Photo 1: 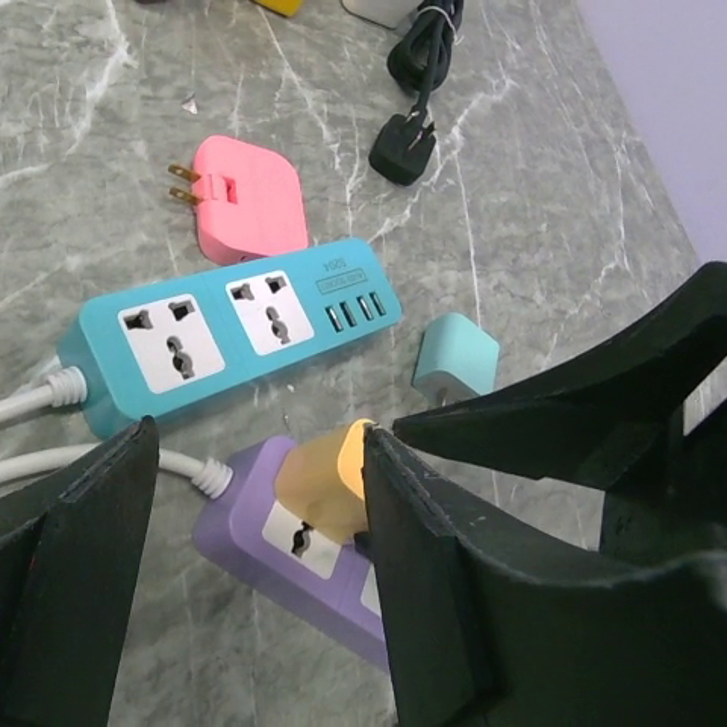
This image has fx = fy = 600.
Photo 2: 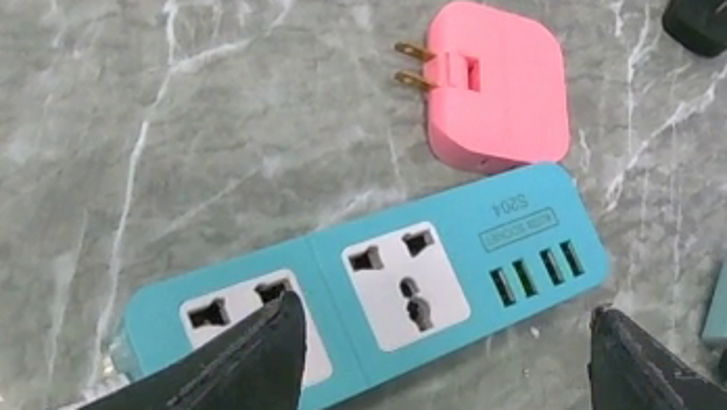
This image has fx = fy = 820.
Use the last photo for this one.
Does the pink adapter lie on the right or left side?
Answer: right
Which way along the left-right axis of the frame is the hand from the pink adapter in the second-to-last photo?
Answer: right
